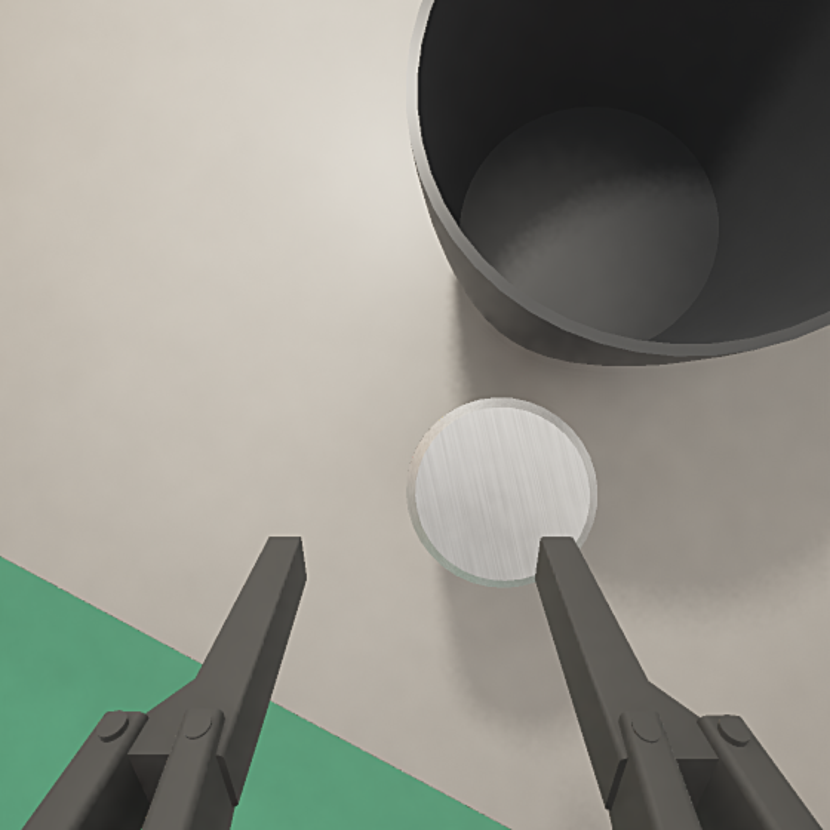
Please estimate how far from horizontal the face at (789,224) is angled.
80°.
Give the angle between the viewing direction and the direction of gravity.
5°.
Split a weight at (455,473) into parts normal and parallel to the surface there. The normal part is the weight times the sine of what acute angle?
90°.
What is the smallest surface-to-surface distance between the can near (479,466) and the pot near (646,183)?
26 millimetres.
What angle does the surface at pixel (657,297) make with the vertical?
90°.
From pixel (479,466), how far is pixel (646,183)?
219 millimetres.
